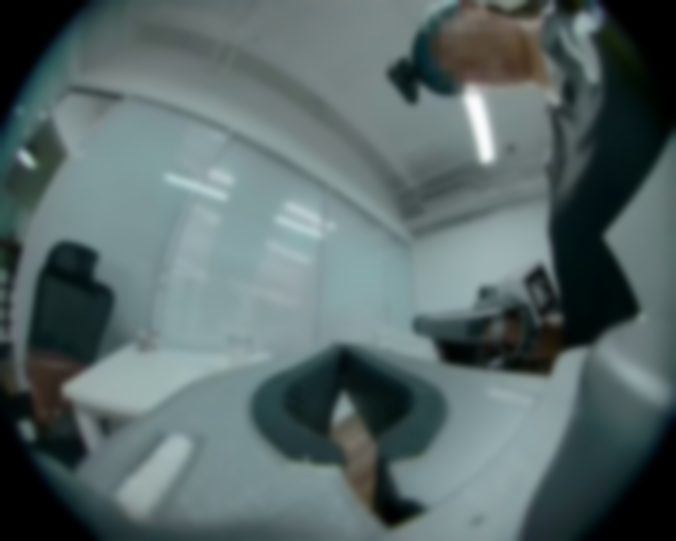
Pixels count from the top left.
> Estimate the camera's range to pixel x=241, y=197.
3.3 feet.
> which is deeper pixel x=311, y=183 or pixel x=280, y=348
Pixel x=311, y=183.
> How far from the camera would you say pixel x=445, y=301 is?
8.1 feet.
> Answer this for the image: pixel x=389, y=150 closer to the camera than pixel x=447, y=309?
Yes.
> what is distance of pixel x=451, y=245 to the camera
8.7 feet.
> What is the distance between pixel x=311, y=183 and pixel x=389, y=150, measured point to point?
5.1 feet.
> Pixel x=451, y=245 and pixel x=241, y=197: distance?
10.7 feet.
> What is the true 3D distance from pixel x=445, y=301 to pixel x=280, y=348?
8.8 feet.
